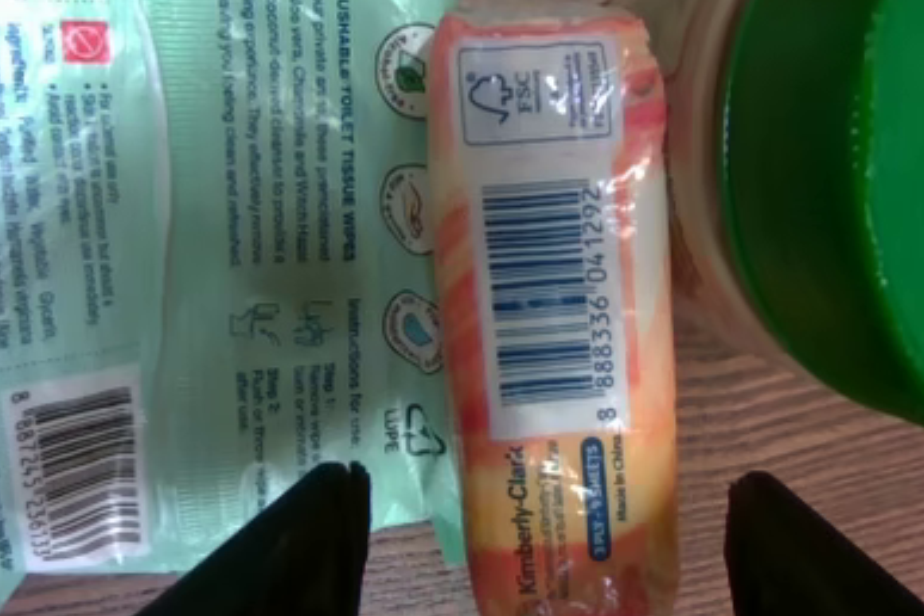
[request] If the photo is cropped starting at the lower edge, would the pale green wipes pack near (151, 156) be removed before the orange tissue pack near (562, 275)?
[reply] no
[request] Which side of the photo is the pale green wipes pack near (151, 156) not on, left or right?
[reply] right
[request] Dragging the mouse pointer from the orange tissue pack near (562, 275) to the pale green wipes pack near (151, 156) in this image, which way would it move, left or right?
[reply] left
